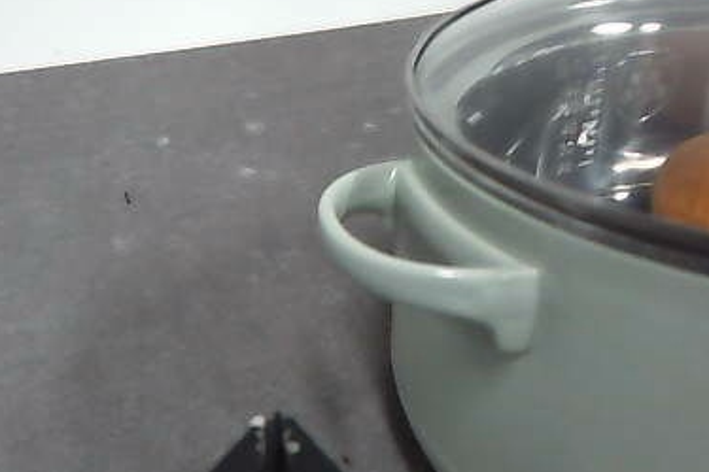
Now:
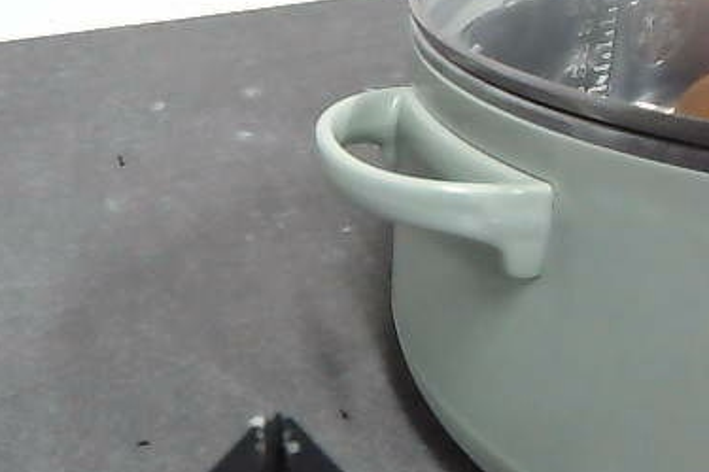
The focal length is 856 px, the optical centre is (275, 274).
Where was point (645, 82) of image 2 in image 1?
[631, 134]
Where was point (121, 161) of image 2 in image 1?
[128, 198]
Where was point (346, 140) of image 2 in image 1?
[347, 213]
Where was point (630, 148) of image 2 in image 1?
[609, 242]
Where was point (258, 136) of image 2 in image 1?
[260, 173]
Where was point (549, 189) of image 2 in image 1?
[535, 274]
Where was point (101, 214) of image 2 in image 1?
[108, 253]
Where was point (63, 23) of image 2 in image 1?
[68, 54]
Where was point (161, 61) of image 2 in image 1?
[165, 93]
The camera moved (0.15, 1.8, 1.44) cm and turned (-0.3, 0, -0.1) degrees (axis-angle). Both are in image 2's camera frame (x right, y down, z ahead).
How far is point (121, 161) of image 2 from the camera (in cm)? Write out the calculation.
Match in image 1: (128, 198)
Lens distortion: small
Without the rotation = (128, 198) rotated by (0.3, 0, 0.1) degrees = (128, 193)
Disparity in y = 193 - 161 = 32 px
Pixels from centre = 193 - 274 = -81 px
Depth = (focal length * move down - pixels from centre * move ahead) / disparity = (856 * 1.8 - (-81) * 1.44) / 32 = (1540.8 - (-116.64)) / 32 = 1657.44 / 32 = 51.8 cm
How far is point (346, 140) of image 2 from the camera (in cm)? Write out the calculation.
Match in image 1: (347, 213)
Lens distortion: small
Without the rotation = (347, 213) rotated by (0.3, 0, 0.1) degrees = (347, 209)
Disparity in y = 209 - 140 = 69 px
Pixels from centre = 209 - 274 = -65 px
Depth = (focal length * move down - pixels from centre * move ahead) / disparity = (856 * 1.8 - (-65) * 1.44) / 69 = (1540.8 - (-93.6)) / 69 = 1634.4 / 69 = 23.7 cm
